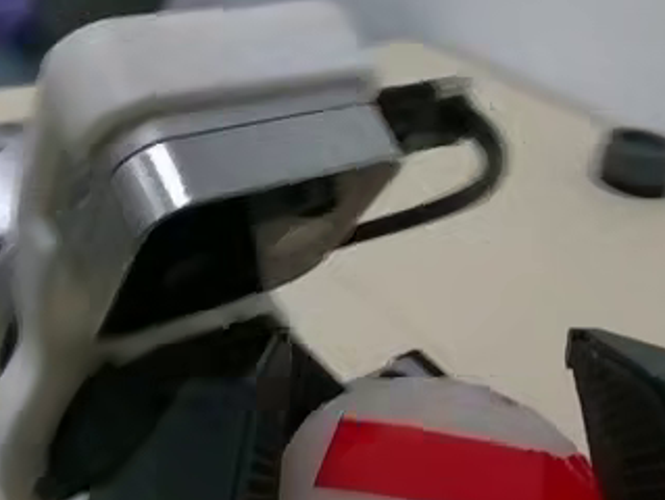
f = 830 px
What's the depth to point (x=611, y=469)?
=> 9.0 cm
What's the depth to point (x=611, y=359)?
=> 9.3 cm
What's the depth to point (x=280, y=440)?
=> 9.1 cm
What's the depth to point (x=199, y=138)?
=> 10.4 cm
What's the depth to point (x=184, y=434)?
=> 7.5 cm
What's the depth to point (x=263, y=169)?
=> 10.6 cm
